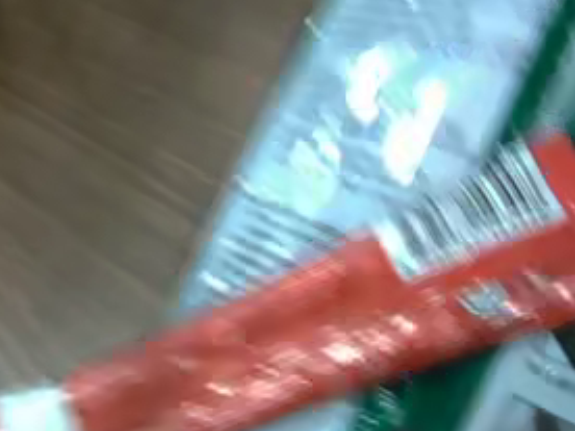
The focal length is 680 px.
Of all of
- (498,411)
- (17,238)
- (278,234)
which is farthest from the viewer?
(17,238)

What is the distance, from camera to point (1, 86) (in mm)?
229

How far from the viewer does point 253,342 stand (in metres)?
0.149

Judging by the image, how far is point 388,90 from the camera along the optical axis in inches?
6.34

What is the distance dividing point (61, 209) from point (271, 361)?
0.094m

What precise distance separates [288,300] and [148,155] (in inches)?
2.88

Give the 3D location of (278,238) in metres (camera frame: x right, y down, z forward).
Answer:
(-0.003, 0.005, 0.161)

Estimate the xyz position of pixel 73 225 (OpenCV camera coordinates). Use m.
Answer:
(-0.066, 0.003, 0.201)

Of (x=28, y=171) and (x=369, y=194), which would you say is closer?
(x=369, y=194)

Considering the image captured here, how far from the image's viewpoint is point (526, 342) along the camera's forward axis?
0.460ft

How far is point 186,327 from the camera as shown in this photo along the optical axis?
0.507ft

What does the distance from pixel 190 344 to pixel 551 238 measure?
0.248 ft

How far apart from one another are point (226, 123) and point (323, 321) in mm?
70

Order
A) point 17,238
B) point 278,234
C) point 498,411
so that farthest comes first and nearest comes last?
point 17,238
point 278,234
point 498,411

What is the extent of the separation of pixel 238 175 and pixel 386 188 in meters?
0.038

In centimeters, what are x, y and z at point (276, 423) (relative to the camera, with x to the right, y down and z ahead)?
(-0.3, 4.6, 15.2)

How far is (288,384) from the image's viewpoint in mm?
147

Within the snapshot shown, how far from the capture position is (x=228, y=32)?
0.653 feet

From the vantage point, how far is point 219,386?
150mm

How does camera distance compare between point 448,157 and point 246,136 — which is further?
point 246,136

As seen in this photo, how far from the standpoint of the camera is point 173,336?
15.4cm

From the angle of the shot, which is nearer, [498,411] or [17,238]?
[498,411]

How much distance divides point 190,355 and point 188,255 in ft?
0.126
